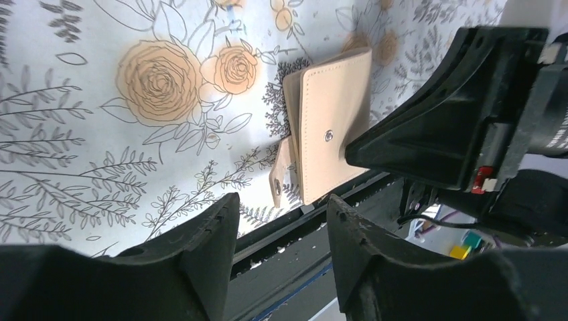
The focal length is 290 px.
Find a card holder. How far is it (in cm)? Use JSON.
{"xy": [326, 88], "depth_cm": 19.0}
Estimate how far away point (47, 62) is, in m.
0.11
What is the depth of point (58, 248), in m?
0.04
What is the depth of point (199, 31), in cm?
14.0
